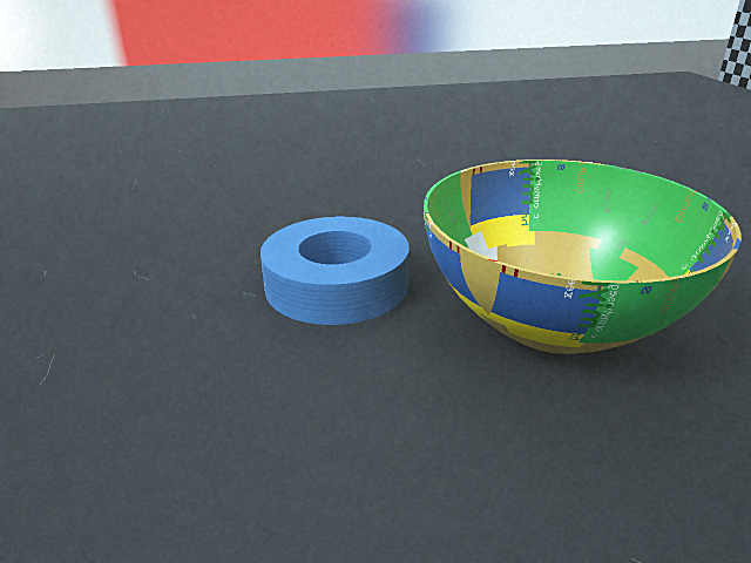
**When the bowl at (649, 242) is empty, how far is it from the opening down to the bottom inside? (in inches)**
2in

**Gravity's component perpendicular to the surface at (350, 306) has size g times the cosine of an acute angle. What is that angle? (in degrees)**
90 degrees

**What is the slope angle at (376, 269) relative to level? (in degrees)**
1 degree

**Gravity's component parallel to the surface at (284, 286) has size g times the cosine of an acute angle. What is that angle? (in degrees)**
0 degrees

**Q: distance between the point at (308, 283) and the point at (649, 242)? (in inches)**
6in

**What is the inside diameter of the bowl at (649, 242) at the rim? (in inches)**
4in

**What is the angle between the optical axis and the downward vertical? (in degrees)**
60 degrees

